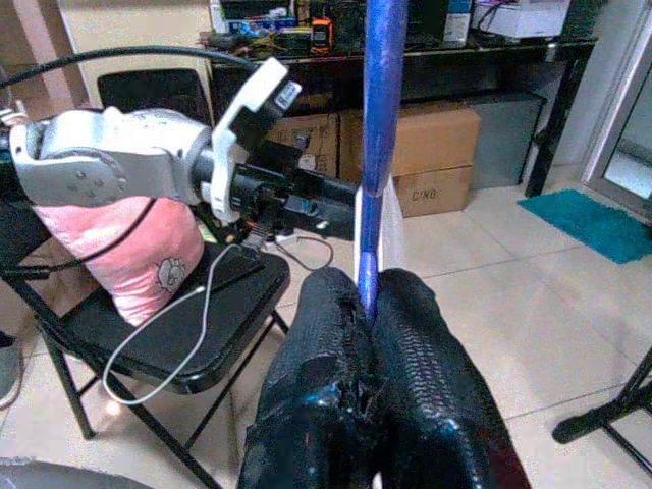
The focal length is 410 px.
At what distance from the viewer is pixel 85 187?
30.3 centimetres

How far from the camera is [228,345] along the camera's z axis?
2.638ft

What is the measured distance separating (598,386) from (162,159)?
4.029ft

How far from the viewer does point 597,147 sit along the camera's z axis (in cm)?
182.5

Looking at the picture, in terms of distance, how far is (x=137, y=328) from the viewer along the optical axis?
0.835 m

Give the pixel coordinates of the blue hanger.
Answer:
[380, 121]

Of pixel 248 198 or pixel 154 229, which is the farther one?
pixel 154 229

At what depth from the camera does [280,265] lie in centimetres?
97.0

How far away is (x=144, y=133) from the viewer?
295 millimetres

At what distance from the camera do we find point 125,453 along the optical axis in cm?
100.4

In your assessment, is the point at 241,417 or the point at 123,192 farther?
the point at 241,417

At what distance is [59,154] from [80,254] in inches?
20.98

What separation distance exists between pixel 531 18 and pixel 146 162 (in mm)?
1585

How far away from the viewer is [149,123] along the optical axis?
0.975 feet

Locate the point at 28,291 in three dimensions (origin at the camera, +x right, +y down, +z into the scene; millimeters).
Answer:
(-519, 90, 717)

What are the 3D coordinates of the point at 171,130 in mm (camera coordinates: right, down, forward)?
(-110, -80, 295)

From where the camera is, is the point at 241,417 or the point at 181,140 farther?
the point at 241,417
